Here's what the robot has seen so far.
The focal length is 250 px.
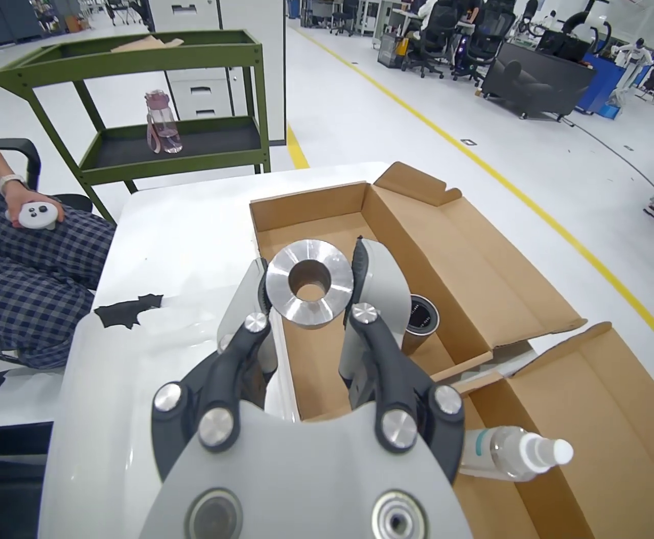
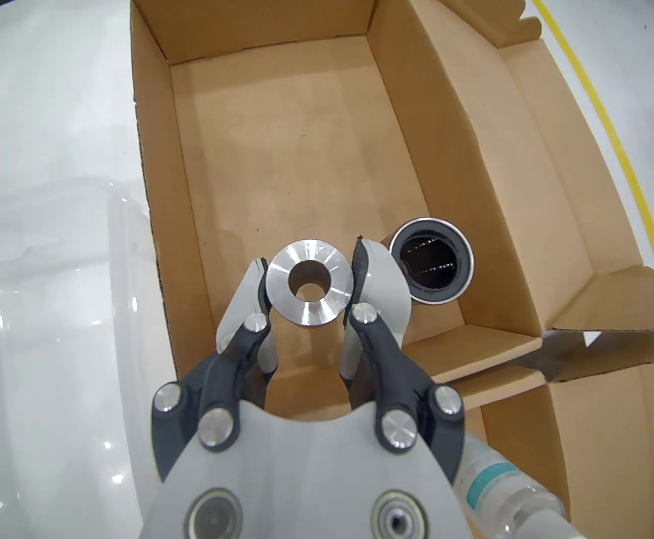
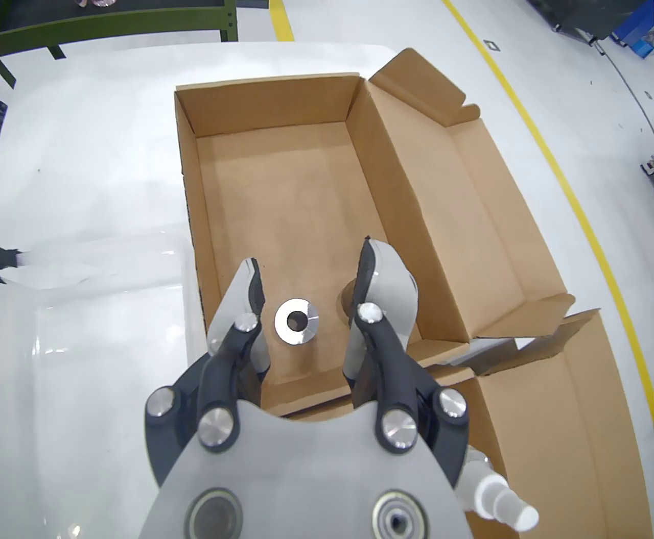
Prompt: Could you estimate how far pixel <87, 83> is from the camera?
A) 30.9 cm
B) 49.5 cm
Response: A

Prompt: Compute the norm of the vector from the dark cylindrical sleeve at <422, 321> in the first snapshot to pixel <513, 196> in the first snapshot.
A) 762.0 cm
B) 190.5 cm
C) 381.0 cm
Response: B

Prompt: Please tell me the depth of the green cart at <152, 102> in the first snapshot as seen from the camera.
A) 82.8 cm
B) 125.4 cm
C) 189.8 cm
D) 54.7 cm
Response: A

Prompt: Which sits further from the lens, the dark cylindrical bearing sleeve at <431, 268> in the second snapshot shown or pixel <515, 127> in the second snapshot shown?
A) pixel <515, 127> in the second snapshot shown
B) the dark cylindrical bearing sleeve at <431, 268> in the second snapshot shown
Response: A

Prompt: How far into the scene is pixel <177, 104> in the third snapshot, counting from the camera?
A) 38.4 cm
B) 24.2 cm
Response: B

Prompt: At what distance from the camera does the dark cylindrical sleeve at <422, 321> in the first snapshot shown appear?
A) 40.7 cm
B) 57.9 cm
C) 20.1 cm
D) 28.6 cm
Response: D

